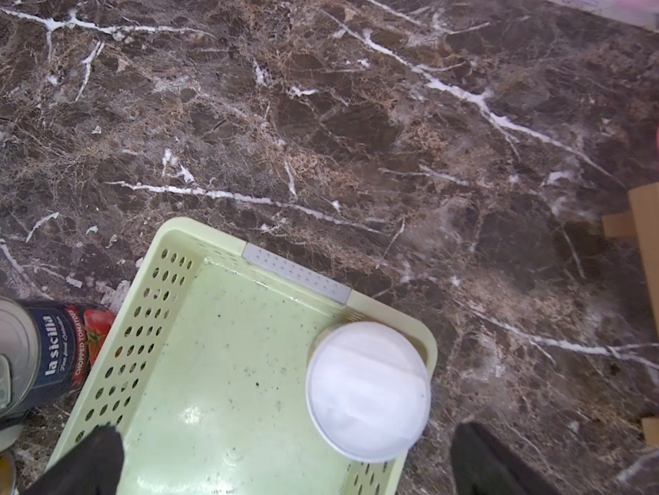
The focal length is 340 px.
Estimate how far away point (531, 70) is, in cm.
33.5
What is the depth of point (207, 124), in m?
0.355
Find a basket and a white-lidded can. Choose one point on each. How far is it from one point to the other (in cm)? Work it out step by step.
Basket: at (233, 480), depth ≈ 29.2 cm
White-lidded can: at (369, 395), depth ≈ 18.2 cm
Gap across the image ≈ 14.1 cm
Depth gap = 29.2 − 18.2 = 11.0 cm
Total distance = √(gap across the image² + depth gap²) = √(14.1² + 11.0²) = 17.9 cm
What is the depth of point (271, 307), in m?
0.315
